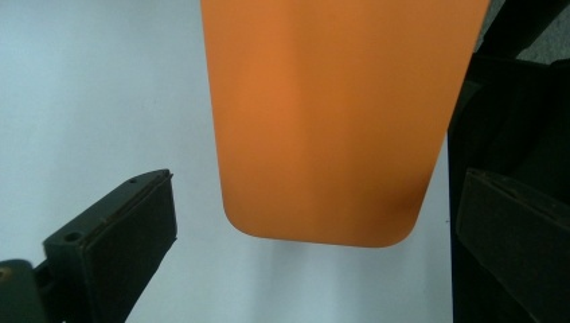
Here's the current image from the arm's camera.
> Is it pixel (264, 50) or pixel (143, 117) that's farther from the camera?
pixel (143, 117)
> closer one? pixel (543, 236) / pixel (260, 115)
pixel (543, 236)
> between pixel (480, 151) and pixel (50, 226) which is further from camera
pixel (480, 151)
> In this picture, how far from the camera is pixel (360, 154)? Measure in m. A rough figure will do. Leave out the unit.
0.10
